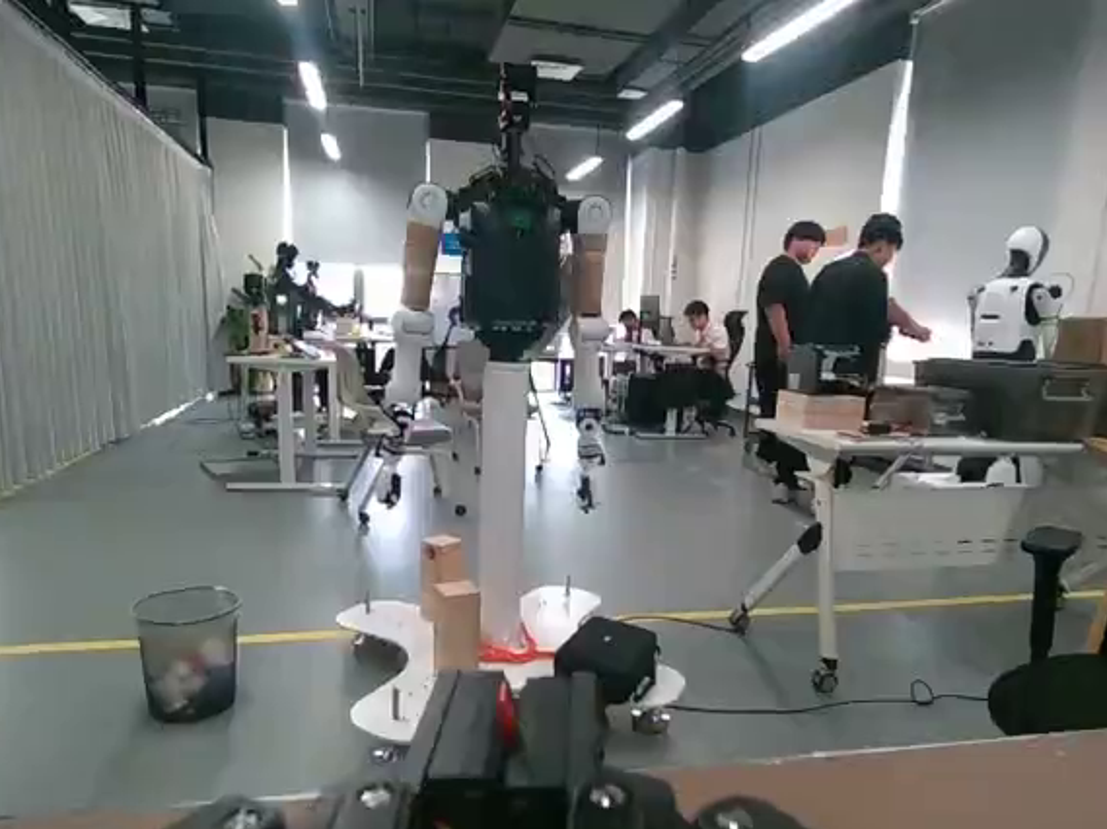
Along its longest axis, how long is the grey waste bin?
0.34 meters, roughly.
